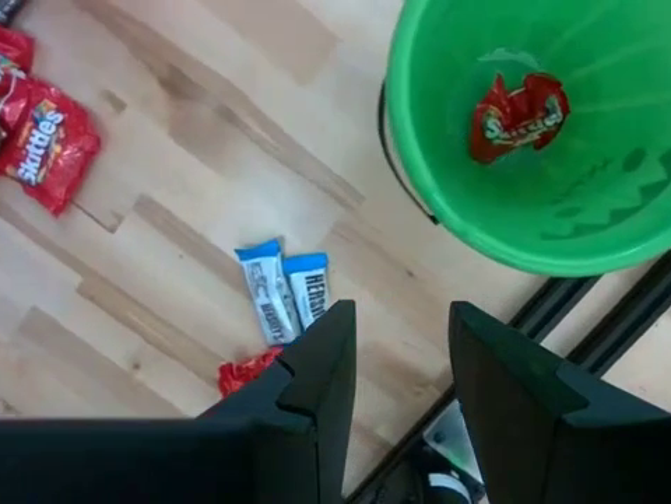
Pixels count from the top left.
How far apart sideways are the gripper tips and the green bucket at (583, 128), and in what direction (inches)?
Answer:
5.3 inches right
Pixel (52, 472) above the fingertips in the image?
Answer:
no
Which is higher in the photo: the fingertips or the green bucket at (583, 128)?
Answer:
the green bucket at (583, 128)
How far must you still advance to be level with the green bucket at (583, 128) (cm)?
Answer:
22.7 centimeters
